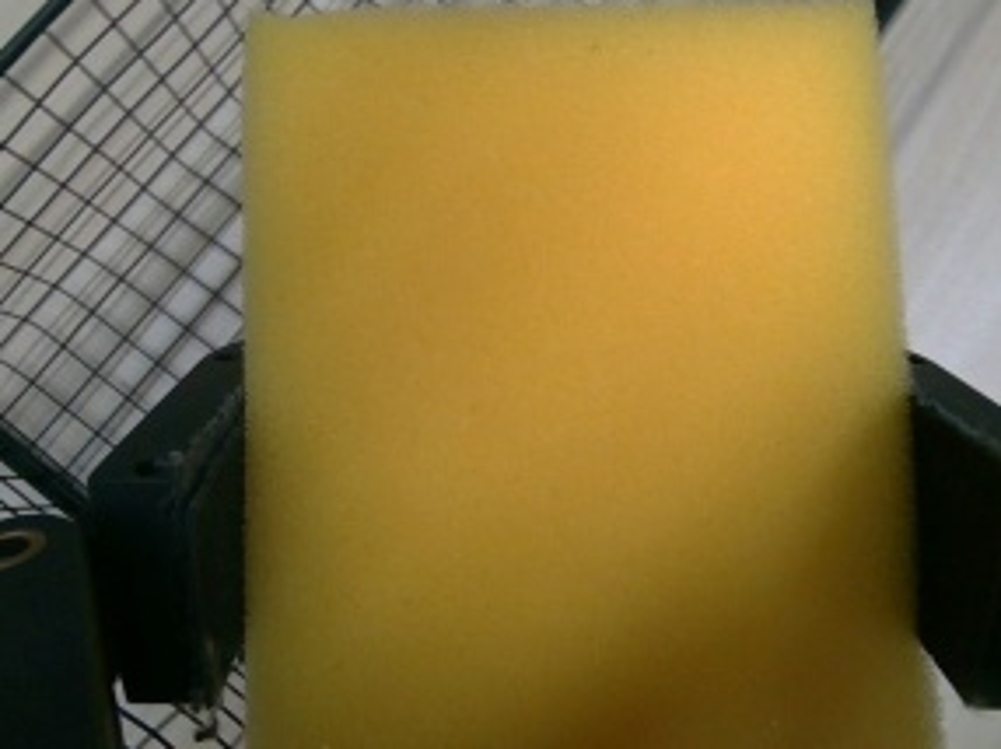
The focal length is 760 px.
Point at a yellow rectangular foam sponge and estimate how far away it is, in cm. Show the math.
Location: (579, 526)
Endpoints: (246, 376), (904, 376)
Size in the image = 904 - 246 = 658 px
Physical size ≈ 6.7 cm
Distance from the camera = focal length * physical size / size in the image = 760 * 6.7 / 658 = 7.7 cm
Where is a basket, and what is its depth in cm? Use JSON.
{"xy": [12, 295], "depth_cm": 22.8}
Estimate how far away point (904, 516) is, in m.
0.077
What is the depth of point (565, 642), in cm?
7.3
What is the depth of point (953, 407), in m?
0.076
